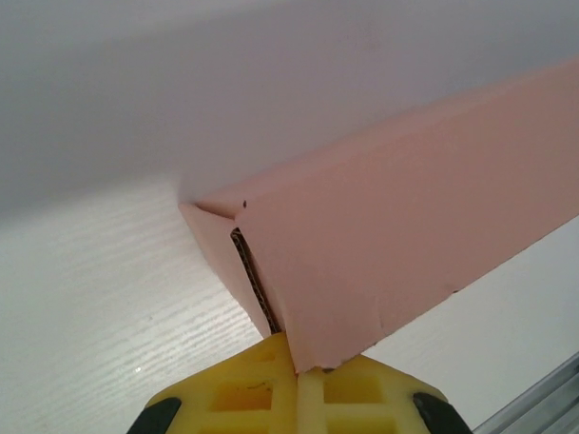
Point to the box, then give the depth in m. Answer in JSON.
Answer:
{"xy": [391, 237], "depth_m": 0.088}

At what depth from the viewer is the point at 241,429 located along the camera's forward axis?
0.191 feet

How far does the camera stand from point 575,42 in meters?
0.27

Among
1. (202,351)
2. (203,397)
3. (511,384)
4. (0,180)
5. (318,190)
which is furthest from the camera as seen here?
(511,384)

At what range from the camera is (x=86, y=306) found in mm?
164

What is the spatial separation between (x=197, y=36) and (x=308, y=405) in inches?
6.37

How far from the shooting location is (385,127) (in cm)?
20.7

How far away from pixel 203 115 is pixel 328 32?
0.08m

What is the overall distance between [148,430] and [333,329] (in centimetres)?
3.8

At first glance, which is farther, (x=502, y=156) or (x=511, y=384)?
(x=511, y=384)

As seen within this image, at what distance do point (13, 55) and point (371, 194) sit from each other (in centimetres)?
14.9

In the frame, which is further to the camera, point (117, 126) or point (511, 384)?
point (511, 384)

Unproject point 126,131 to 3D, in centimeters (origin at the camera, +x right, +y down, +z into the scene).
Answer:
(-7.1, -3.7, 16.1)

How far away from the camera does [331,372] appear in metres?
0.07

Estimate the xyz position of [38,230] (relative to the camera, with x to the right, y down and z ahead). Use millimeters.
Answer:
(-105, 6, 153)

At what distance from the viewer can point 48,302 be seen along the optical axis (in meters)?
0.16

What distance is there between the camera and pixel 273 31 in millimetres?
181

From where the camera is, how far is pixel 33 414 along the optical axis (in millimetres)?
161
